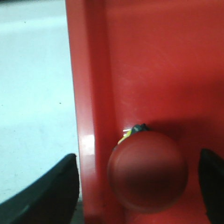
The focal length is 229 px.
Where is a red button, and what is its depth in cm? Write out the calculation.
Position in the image: (147, 173)
Endpoints: (127, 137), (168, 207)
Apparent size = sqrt((168 - 127)^2 + (207 - 137)^2) = 81 px
Physical size ≈ 3.8 cm
Depth = focal length * physical size / apparent size = 229 * 3.8 / 81 = 10.7 cm
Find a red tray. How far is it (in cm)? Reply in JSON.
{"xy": [199, 70], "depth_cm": 18.4}
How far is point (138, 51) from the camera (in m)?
0.19
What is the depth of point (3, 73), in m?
0.19
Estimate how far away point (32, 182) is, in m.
0.19
